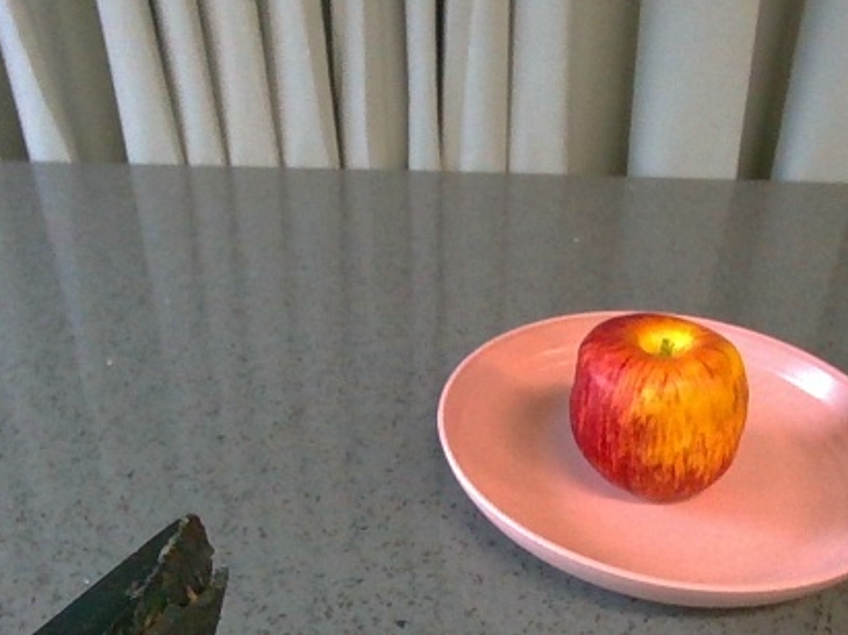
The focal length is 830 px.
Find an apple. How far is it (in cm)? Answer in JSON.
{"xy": [659, 398], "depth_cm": 29.6}
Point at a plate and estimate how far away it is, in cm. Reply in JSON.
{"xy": [820, 495], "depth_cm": 33.1}
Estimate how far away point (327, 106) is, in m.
0.705
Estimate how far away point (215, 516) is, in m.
0.326
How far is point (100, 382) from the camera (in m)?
0.414
